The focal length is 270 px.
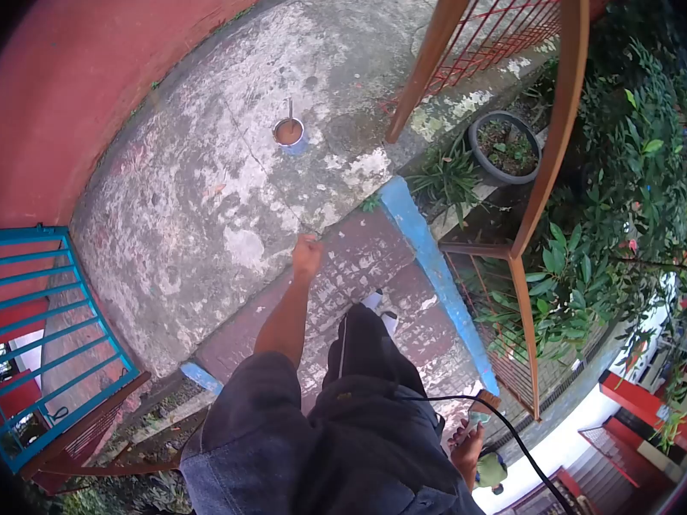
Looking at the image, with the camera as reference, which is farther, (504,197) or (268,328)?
(504,197)

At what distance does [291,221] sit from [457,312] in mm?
1190

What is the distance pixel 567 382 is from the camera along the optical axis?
268.6 cm

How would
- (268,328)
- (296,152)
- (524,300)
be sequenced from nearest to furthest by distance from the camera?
(268,328) → (524,300) → (296,152)

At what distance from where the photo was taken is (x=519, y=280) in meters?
0.66

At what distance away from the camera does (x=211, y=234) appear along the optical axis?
0.94 m

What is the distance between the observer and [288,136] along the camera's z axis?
799mm

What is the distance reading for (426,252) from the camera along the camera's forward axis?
1.25 meters

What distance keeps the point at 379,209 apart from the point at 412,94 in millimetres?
625

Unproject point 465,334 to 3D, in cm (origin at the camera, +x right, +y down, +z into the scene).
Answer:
(85.2, 54.1, 166.1)

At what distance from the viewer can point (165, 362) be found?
1.02 meters

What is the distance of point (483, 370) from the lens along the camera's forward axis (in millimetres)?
1947

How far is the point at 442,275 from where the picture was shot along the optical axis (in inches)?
53.67

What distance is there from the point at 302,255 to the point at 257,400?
49.1 centimetres

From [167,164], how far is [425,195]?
143.3 cm

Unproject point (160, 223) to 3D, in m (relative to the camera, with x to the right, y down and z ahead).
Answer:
(-0.787, -0.142, 0.932)

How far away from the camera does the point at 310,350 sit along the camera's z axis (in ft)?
4.80

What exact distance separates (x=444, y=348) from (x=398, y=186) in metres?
1.30

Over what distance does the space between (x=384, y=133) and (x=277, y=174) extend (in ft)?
1.39

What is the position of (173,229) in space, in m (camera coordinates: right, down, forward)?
(-0.713, -0.115, 0.937)

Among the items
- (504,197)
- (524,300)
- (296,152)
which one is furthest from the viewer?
(504,197)

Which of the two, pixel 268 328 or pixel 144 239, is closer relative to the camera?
pixel 268 328

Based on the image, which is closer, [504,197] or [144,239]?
[144,239]
